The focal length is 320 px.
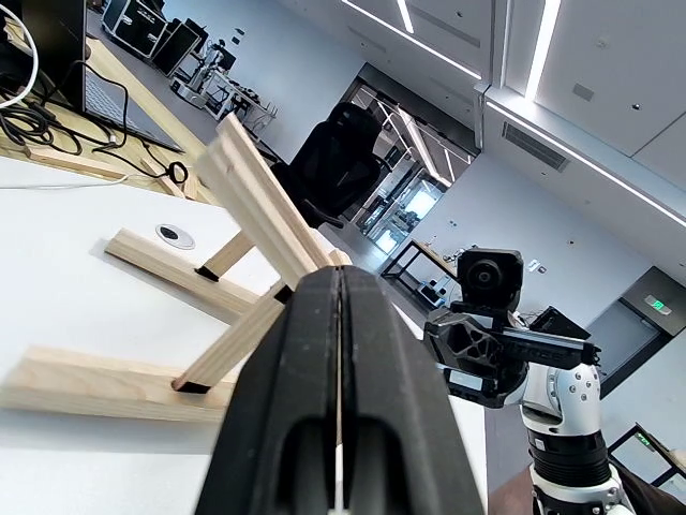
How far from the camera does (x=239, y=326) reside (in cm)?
25.5

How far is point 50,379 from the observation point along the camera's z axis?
0.716 feet

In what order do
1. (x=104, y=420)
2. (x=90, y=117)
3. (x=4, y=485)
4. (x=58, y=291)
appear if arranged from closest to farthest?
(x=4, y=485), (x=104, y=420), (x=58, y=291), (x=90, y=117)

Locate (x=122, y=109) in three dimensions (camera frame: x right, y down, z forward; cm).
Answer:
(-53.6, -38.5, 79.8)

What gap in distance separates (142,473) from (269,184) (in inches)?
8.30

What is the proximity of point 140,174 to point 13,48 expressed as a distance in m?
0.329

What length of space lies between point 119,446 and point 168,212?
40.2cm

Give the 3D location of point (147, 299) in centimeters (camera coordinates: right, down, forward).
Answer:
(-20.8, 3.6, 35.0)

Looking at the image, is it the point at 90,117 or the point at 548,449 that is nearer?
the point at 548,449

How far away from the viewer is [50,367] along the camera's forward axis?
225 mm

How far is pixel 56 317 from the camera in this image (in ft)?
0.875

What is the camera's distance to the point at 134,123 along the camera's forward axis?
76.5 cm

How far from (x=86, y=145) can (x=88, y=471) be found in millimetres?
560

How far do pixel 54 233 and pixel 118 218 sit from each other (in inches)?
3.98

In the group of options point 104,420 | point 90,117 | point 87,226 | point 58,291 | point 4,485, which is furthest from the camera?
point 90,117

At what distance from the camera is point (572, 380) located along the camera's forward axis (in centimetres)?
28.9

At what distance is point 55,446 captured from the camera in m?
0.198

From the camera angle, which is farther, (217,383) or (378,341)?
(217,383)

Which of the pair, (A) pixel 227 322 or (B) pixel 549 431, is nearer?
(B) pixel 549 431

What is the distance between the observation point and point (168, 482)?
225 millimetres

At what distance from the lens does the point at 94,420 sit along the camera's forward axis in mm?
225

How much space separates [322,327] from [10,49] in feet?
2.886

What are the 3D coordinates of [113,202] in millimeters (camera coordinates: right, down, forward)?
(-318, -90, 454)
